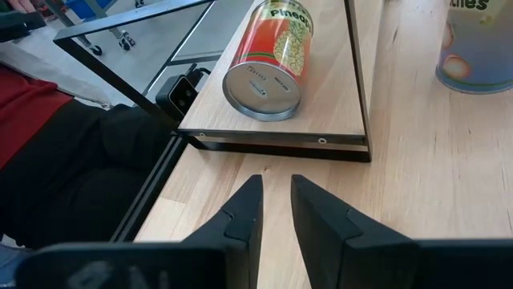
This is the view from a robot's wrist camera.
Query: What lateral offset separates the blue-label can at (474, 68) from the gripper's fingertips? In mm, please.
Result: Right 176 millimetres.
Query: What's the forward offset of the orange-labelled can at (264, 79) from the fingertips along the tool axis? In mm, please.
Result: 137 millimetres.
Query: Work out how much the end effector should move sideways and vertically to point at the orange-labelled can at (264, 79). In mm, please.
Result: Left 3 millimetres, up 29 millimetres.
Query: Along the approach direction, how far must the gripper still advance to reach the blue-label can at (474, 68)? In mm, please.
Result: 133 millimetres.
